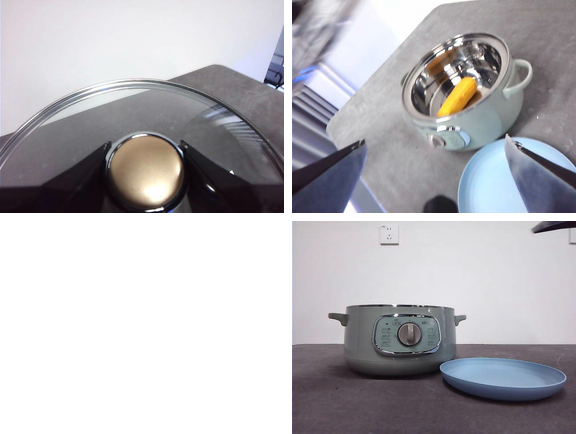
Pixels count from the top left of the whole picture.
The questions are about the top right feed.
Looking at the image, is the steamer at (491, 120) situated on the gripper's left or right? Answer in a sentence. For alignment with the steamer at (491, 120), the direction of travel is right.
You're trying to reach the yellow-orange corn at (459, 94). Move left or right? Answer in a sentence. In the photo, the yellow-orange corn at (459, 94) is found to the right of the gripper.
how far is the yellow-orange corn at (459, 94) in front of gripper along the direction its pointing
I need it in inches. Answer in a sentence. The fingertips would draw level with the yellow-orange corn at (459, 94) after a forward move of 11.4 in.
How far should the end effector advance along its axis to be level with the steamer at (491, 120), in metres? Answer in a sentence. The along-axis distance from the fingertips to the steamer at (491, 120) works out to 0.212 m.
